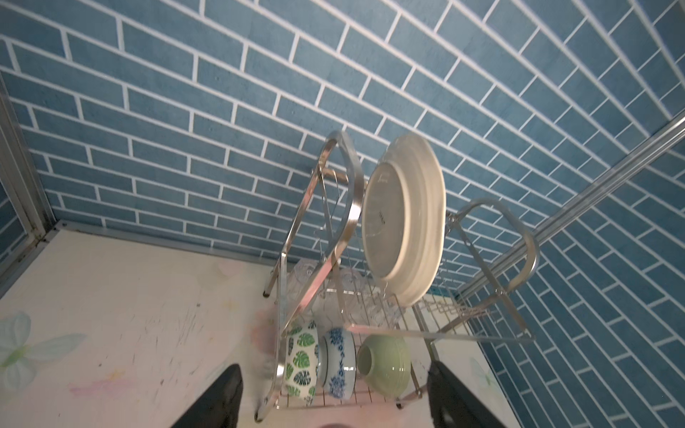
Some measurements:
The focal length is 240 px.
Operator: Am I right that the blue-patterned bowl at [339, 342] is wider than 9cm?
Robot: No
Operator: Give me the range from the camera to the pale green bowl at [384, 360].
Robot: 44.1cm
